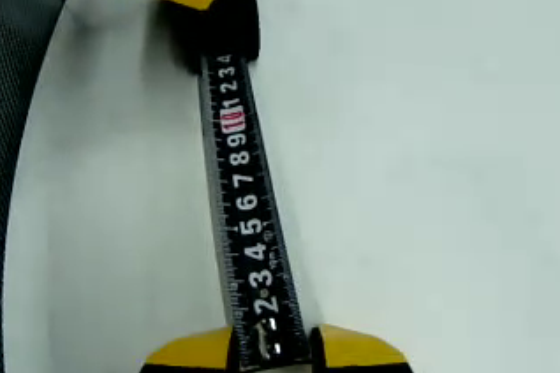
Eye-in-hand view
The breadth of the black tape measure at (x=259, y=289) is about 2.2 centimetres.
